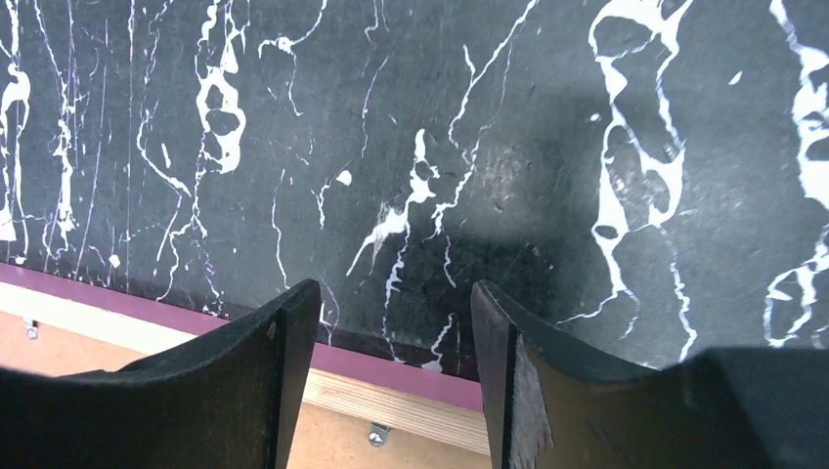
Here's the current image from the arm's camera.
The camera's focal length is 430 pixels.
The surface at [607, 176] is 0 cm above the work surface.
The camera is 15 cm above the work surface.
